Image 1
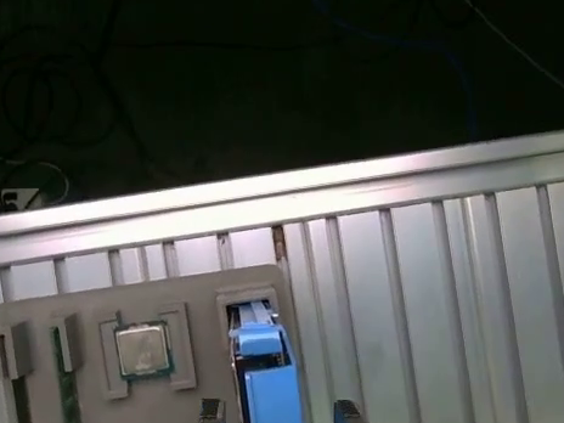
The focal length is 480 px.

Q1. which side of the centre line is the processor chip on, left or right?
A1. left

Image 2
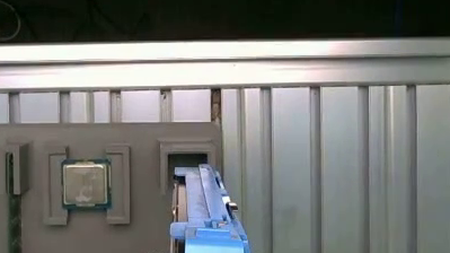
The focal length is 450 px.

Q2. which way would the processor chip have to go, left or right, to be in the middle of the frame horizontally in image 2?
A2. right

